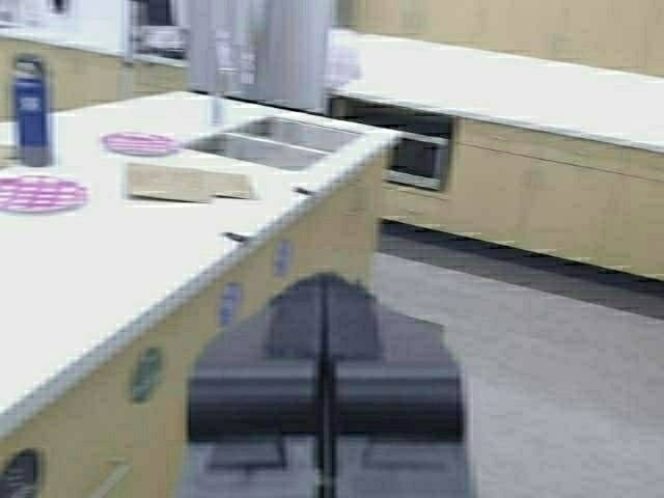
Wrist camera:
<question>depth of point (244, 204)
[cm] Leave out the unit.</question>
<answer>146.6</answer>
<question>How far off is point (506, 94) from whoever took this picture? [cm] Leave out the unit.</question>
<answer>360.6</answer>
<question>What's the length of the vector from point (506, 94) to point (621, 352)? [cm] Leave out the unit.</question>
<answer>152.0</answer>
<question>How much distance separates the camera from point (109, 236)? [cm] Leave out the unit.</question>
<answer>120.7</answer>
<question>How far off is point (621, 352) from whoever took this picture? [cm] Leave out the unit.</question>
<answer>277.9</answer>
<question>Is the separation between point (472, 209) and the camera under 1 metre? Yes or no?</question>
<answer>no</answer>
